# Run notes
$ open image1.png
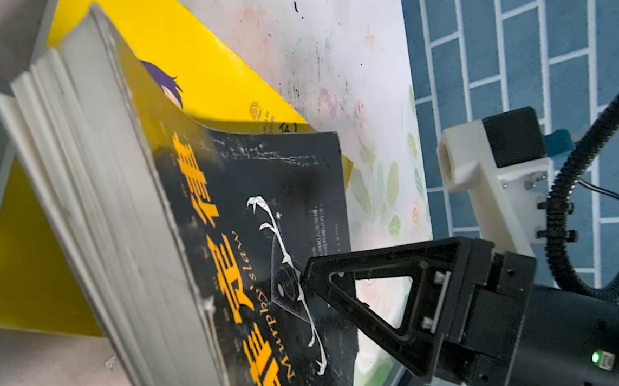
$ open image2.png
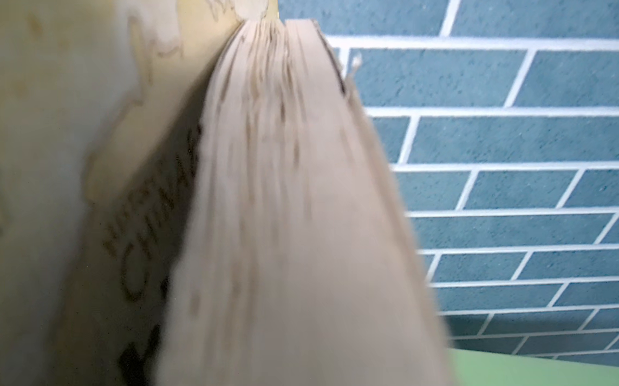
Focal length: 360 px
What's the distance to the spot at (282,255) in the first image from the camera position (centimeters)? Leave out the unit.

18.2

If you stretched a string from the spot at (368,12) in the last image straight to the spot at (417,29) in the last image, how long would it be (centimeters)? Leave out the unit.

3.5

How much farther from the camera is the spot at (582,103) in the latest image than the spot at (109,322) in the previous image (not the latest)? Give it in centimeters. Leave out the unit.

24.8

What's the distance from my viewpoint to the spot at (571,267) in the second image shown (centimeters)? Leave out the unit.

41.4

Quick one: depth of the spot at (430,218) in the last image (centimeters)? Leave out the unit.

34.3

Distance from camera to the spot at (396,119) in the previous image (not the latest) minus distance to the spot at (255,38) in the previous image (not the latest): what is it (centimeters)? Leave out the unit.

21.8

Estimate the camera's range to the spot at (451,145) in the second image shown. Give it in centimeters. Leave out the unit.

31.0

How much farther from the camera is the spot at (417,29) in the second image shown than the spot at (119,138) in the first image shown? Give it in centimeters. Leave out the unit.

19.3

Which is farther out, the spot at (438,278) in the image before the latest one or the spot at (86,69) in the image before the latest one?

spot at (438,278) in the image before the latest one

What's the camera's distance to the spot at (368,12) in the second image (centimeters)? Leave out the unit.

24.9

